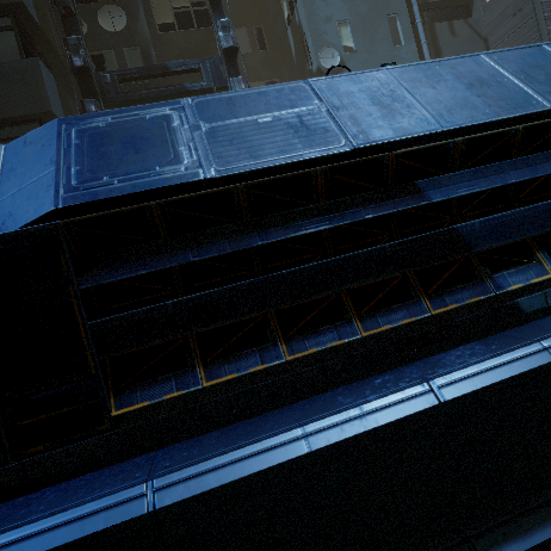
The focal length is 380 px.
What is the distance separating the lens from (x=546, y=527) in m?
2.13

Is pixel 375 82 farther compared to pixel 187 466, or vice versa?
pixel 375 82

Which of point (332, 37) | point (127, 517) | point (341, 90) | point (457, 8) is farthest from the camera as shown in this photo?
point (457, 8)

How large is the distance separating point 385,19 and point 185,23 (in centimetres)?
828

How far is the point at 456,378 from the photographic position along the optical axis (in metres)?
2.07

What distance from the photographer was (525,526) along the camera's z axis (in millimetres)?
2140

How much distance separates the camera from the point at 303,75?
16656 mm

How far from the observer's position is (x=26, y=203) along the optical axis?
2359 millimetres

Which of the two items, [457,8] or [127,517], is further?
[457,8]

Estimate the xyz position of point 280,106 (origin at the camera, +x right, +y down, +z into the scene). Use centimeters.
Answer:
(5, -123, 274)

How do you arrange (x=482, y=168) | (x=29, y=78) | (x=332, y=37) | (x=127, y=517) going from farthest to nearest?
(x=332, y=37), (x=29, y=78), (x=482, y=168), (x=127, y=517)

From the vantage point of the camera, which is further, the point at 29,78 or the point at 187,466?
the point at 29,78

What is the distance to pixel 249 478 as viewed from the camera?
6.01 feet

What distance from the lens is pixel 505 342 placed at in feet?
7.59

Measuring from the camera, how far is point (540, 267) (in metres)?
2.62

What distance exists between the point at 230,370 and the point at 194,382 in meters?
0.21

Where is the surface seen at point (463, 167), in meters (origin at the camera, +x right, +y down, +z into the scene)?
(1.39, -0.80, 2.71)

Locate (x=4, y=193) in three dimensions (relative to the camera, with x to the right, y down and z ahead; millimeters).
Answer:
(-1754, -535, 2571)

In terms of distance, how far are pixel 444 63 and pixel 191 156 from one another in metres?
2.31

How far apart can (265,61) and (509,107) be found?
751 inches

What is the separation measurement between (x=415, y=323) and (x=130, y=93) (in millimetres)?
12308

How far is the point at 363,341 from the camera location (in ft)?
8.43

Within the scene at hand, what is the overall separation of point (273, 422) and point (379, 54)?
17041 mm
